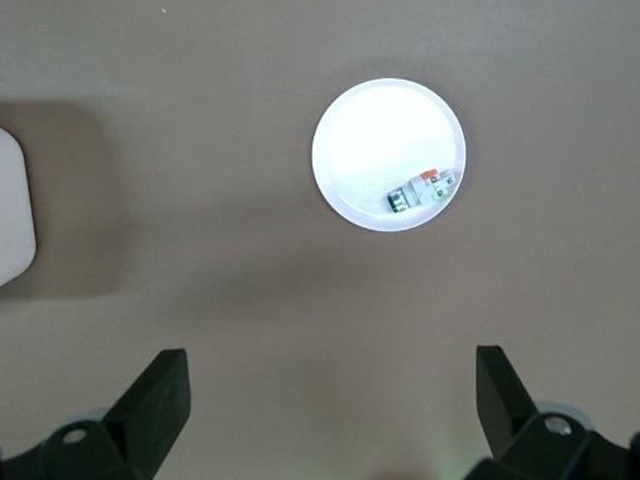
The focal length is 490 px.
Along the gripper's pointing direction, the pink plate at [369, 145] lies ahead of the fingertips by 44.4cm.
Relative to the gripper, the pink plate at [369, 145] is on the right.
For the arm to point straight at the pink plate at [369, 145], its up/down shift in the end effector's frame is 4.9cm up.
